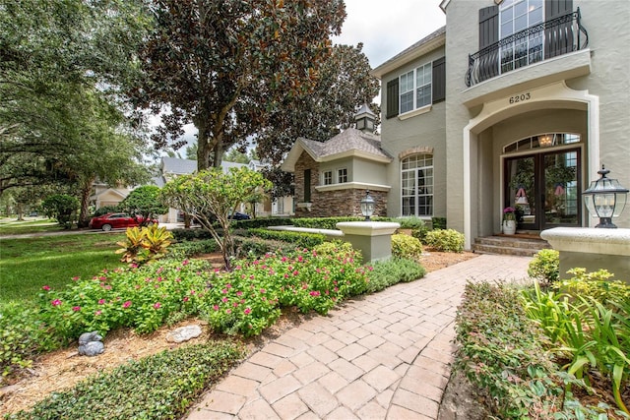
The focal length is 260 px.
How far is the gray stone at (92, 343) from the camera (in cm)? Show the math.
Opposite edges: (77, 346), (104, 346)
True size ≈ 28.7 cm
Size in the image = 104 - 77 = 27 px
Depth = focal length · true size / size in the image = 260 · 28.7 / 27 = 276.4 cm
